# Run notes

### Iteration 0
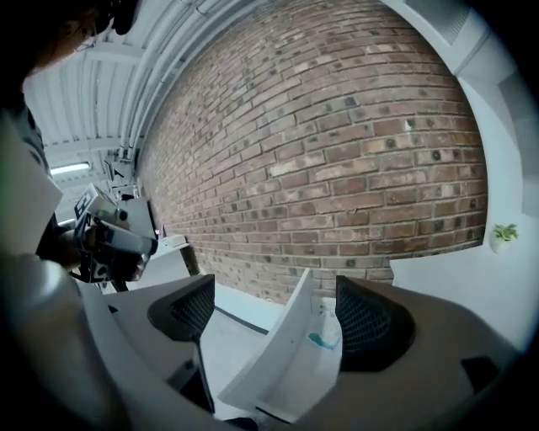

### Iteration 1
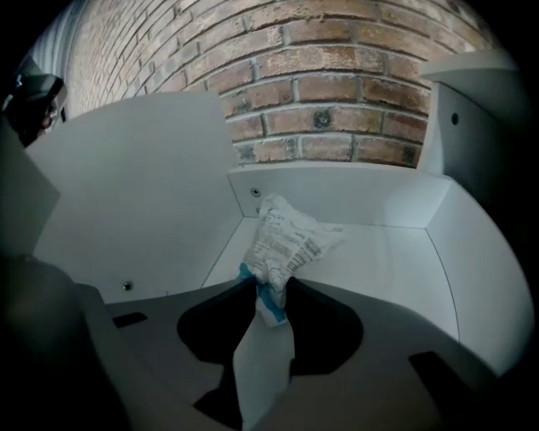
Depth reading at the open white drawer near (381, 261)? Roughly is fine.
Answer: 0.11 m
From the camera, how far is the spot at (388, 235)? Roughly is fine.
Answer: 0.13 m
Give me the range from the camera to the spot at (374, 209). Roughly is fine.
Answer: 0.13 m
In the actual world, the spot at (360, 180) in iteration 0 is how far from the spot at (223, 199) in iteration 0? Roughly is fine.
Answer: 0.67 m
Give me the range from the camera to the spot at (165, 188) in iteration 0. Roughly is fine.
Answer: 1.19 m
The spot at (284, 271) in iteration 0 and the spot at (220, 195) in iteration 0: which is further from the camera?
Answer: The spot at (220, 195) in iteration 0
